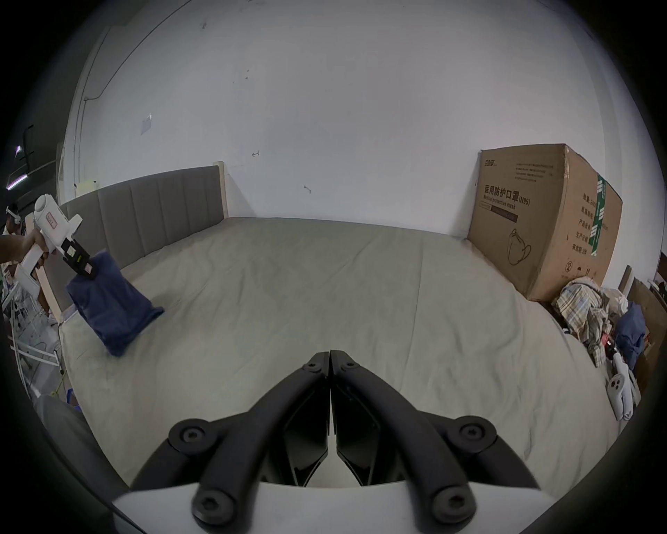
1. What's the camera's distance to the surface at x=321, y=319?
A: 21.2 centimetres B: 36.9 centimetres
B
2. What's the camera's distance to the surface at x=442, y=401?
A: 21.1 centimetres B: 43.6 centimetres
A
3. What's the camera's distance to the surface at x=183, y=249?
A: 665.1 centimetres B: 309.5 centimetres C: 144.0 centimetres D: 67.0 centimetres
D
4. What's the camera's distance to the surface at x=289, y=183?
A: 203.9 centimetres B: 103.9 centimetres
B
